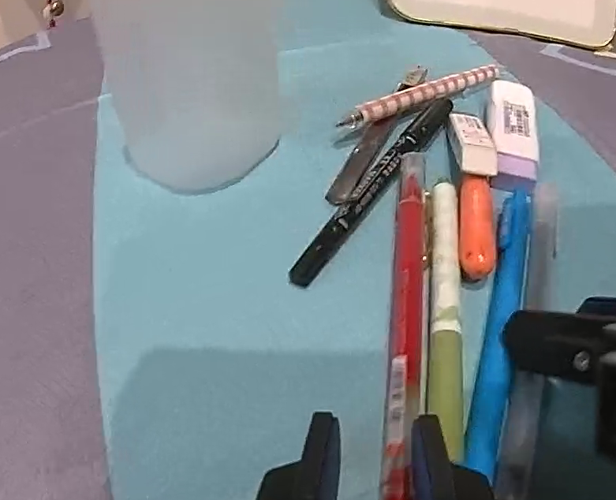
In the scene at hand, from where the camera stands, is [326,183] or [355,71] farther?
[355,71]

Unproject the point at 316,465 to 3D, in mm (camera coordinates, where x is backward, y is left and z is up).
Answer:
(-89, -1, -42)

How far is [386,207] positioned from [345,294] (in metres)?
0.048

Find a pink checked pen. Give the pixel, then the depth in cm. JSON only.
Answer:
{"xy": [427, 92], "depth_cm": 23.7}

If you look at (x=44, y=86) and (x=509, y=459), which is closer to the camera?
(x=509, y=459)

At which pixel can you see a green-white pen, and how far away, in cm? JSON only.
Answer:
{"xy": [444, 305], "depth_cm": 15.2}

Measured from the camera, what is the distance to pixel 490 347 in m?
0.144

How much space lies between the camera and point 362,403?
0.139 m

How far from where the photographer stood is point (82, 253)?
0.186 metres

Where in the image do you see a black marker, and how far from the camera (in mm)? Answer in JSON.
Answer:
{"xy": [371, 187], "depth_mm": 194}

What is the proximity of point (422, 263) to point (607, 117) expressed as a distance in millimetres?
192

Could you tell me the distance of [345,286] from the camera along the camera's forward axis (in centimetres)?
16.9

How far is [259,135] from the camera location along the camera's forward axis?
0.685ft

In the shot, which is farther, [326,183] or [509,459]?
[326,183]

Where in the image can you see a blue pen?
[497, 319]

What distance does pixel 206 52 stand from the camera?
163 mm

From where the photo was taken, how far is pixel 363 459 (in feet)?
0.414

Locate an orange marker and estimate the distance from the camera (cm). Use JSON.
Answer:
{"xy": [474, 226], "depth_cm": 17.2}

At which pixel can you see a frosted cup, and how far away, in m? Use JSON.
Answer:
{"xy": [186, 76], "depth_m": 0.167}

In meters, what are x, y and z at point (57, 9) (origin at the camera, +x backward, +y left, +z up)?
(-0.445, 0.290, 0.275)

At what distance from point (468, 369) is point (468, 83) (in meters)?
0.180

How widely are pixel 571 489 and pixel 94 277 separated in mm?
183

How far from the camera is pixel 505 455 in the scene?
0.122 metres
